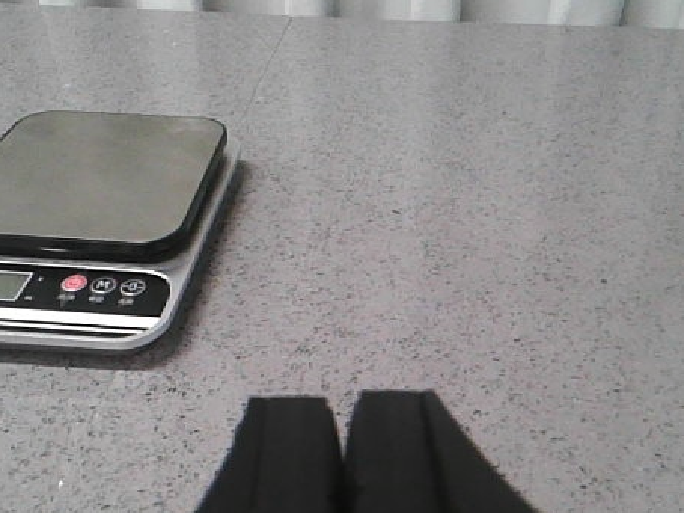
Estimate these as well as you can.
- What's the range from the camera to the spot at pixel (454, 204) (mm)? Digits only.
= 470
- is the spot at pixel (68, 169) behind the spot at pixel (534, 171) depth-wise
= No
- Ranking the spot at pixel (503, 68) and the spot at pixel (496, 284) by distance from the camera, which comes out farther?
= spot at pixel (503, 68)
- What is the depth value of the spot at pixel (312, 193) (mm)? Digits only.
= 479
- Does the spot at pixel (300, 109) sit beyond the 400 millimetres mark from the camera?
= Yes
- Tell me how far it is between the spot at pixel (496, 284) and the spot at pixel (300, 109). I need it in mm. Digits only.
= 249
